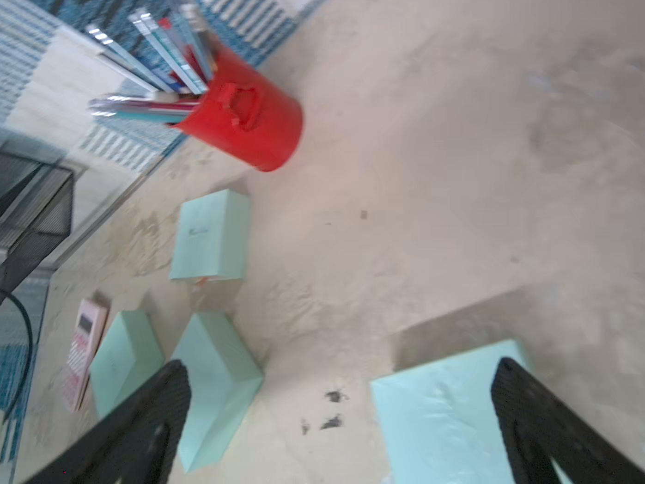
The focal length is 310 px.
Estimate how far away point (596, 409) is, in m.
0.17
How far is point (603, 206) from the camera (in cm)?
19.8
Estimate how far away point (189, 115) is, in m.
0.29
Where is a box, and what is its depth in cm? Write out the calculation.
Position in the image: (216, 217)
Opposite edges: (207, 277), (215, 193)
Apparent size = sqrt((215 - 207)**2 + (277 - 193)**2) = 84 px
Real size ~ 9.2 cm
Distance = focal length * real size / apparent size = 310 * 9.2 / 84 = 34.0 cm
